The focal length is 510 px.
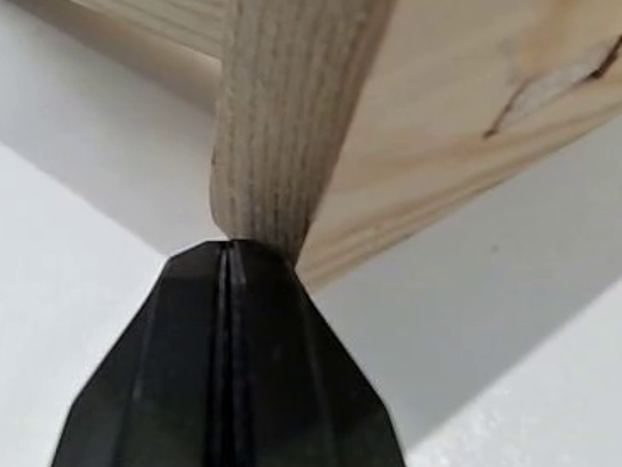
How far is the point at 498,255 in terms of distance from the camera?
14.2 centimetres

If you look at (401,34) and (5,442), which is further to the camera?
(5,442)

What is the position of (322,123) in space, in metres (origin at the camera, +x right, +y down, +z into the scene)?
(0.001, -0.016, 0.075)

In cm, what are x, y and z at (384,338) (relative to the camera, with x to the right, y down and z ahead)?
(1.6, 2.4, 11.9)

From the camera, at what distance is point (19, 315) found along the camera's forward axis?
4.32 inches

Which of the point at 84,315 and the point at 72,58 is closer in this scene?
the point at 84,315

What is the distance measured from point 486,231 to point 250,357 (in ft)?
0.33

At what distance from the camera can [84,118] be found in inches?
6.38

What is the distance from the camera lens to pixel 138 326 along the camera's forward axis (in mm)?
66

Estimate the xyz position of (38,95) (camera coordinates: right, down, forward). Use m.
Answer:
(-0.094, -0.048, 0.167)

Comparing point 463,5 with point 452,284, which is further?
point 452,284

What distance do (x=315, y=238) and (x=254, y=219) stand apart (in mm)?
12

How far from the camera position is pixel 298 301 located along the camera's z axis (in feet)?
0.23

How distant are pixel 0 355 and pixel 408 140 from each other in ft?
0.31

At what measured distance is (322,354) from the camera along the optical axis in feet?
0.21

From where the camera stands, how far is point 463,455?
10.5 centimetres

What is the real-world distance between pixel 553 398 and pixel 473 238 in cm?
4.3

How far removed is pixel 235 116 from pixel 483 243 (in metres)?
0.09

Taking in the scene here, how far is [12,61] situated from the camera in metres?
0.18

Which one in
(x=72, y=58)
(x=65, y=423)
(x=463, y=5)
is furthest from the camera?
(x=72, y=58)

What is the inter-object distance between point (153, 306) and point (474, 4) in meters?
0.06

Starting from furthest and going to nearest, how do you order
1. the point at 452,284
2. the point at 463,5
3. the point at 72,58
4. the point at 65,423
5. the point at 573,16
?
the point at 72,58, the point at 452,284, the point at 573,16, the point at 463,5, the point at 65,423

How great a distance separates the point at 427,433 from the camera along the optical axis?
107 mm
